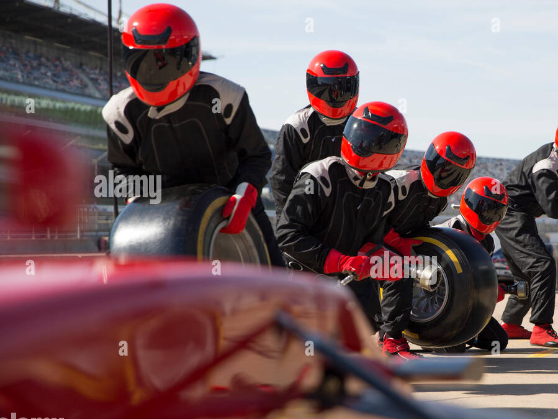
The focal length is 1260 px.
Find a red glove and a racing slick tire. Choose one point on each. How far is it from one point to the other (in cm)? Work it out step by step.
Red glove: pixel (239, 207), depth ≈ 442.5 cm
Racing slick tire: pixel (186, 227), depth ≈ 418.5 cm
Gap across the image ≈ 16.4 cm
Depth gap = 442.5 − 418.5 = 24.0 cm
Distance = √(gap across the image² + depth gap²) = √(16.4² + 24.0²) = 29.1 cm
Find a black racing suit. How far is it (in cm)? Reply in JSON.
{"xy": [193, 142], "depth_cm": 473.3}
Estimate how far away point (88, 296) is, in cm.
258.3
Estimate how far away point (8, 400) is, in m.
2.55
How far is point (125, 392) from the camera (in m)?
2.69
